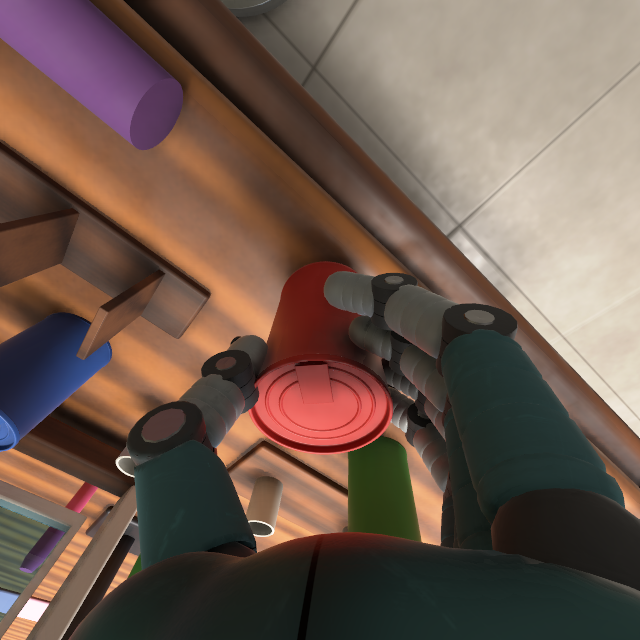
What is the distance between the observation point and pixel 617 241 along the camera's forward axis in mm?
899

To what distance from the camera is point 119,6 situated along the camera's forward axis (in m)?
0.173

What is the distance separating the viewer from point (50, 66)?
5.74 inches

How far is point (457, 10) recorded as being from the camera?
2.232 ft

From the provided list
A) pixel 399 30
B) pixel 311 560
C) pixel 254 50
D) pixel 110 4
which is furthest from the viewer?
pixel 399 30

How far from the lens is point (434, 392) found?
0.095 metres

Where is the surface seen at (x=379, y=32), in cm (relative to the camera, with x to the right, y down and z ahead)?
(14.5, -70.1, 71.1)

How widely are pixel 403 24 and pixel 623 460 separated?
38.06 inches

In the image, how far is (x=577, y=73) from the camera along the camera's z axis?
0.716 m

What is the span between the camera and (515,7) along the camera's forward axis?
0.669 m

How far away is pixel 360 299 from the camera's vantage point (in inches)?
4.22

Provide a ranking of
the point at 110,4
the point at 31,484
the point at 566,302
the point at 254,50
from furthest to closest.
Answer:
the point at 566,302
the point at 31,484
the point at 254,50
the point at 110,4

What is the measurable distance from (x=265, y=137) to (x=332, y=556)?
0.773 ft

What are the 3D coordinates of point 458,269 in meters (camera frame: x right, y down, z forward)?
(0.129, -0.047, 0.273)

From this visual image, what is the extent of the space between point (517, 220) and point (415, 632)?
110.7 cm

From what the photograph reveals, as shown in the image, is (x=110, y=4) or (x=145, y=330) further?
(x=145, y=330)

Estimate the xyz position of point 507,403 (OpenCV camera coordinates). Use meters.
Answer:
(0.034, 0.015, 0.052)

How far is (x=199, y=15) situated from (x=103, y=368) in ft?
1.042

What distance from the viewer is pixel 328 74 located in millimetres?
760

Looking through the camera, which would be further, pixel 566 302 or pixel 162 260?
pixel 566 302

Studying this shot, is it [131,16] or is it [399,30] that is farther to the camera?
[399,30]

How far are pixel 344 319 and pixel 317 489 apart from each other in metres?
0.307
